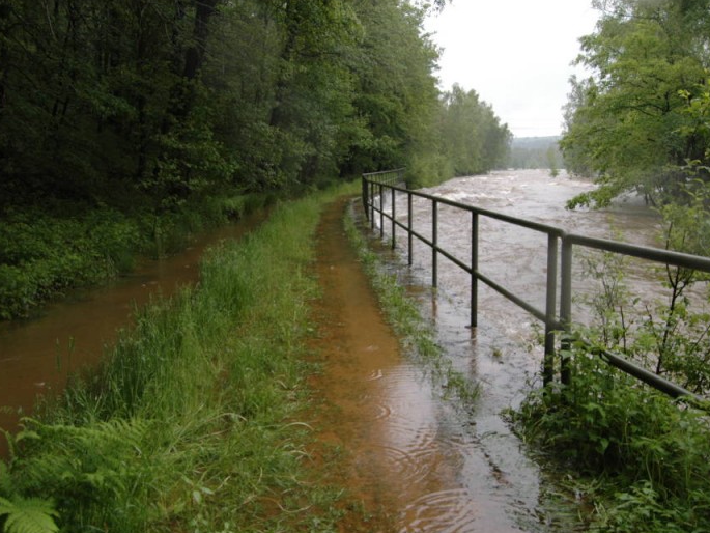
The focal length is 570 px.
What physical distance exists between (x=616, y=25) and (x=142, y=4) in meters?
16.4

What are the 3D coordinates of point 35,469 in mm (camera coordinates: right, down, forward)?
(-1233, 783, 2205)

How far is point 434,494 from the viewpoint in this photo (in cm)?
283

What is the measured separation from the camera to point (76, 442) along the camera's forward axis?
2.50 meters

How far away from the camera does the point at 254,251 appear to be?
886cm

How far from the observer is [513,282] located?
8.65 meters

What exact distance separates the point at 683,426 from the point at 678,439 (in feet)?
0.18

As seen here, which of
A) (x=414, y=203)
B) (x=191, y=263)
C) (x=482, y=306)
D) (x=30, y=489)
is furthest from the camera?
(x=414, y=203)

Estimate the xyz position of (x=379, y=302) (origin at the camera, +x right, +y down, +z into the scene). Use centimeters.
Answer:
(30, 43, 694)

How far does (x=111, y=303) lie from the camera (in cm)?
786

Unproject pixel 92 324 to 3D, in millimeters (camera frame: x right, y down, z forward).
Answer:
(-3161, 693, 6876)

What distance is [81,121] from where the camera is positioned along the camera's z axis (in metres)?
14.1

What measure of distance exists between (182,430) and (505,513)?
1767 mm

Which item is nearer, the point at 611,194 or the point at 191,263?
the point at 191,263

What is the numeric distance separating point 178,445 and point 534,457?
1961 mm

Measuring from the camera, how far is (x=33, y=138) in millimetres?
11213

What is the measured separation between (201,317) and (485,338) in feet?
8.94

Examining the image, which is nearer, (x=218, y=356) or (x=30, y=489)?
(x=30, y=489)

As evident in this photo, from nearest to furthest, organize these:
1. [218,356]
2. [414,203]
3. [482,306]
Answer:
[218,356] → [482,306] → [414,203]

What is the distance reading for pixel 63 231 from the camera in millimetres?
10375

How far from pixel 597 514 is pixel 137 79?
12.5m

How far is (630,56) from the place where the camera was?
1680 cm

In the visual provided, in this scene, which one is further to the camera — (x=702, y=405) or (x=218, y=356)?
(x=218, y=356)
